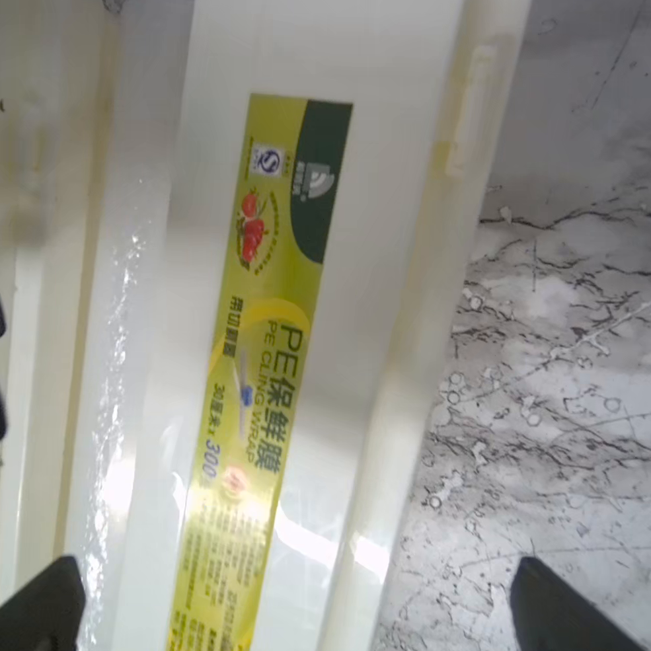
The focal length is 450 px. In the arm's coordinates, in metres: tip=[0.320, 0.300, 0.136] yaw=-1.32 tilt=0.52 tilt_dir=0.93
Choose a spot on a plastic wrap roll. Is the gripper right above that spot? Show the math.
Plastic wrap roll: at (106, 365)
Where the gripper would land: (344, 517)
Gap right in the picture: about -0.110 m
Gap up in the picture: about 0.032 m
Picture right, in the arm's axes = (cos(yaw), sin(yaw)) = (cos(-1.32), sin(-1.32)) = (0.248, -0.969)
Picture up, in the arm's axes = (-sin(yaw), cos(yaw)) = (0.969, 0.248)
Move = gap right * picture right + gap up * picture up = -0.110 * (0.248, -0.969) + 0.032 * (0.969, 0.248) = (0.004, 0.115) m
Target = tip + move = (0.320, 0.300) + (0.004, 0.115) = (0.324, 0.415) m
Length of the move = sqrt(0.004^2 + 0.115^2) = 0.115 m
Lined up (within 0.02 m)? 0.115 >= 0.02, so no
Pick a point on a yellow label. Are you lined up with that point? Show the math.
Yellow label: at (295, 130)
Where the gripper would land: (344, 517)
Gap right in the picture: about -0.014 m
Gap up in the picture: about 0.101 m
Picture right, in the arm's axes = (cos(yaw), sin(yaw)) = (cos(-1.32), sin(-1.32)) = (0.248, -0.969)
Picture up, in the arm's axes = (-sin(yaw), cos(yaw)) = (0.969, 0.248)
Move = gap right * picture right + gap up * picture up = -0.014 * (0.248, -0.969) + 0.101 * (0.969, 0.248) = (0.094, 0.039) m
Target = tip + move = (0.320, 0.300) + (0.094, 0.039) = (0.414, 0.339) m
Length of the move = sqrt(0.094^2 + 0.039^2) = 0.102 m
Lined up (within 0.02 m)? 0.102 >= 0.02, so no
